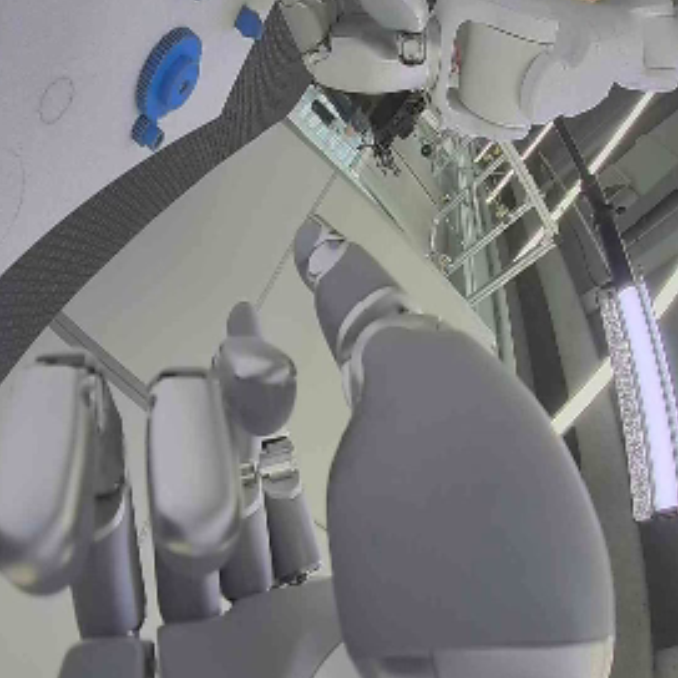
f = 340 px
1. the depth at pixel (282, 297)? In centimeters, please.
Pixel (282, 297) sits about 138.8 centimeters away.
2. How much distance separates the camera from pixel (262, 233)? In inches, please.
Looks like 50.0 inches.
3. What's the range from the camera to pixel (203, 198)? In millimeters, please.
That's 1078 millimeters.
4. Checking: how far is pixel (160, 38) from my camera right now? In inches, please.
That's 7.2 inches.
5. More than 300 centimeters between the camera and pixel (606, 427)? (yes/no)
No.
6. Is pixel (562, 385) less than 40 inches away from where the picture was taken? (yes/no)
No.
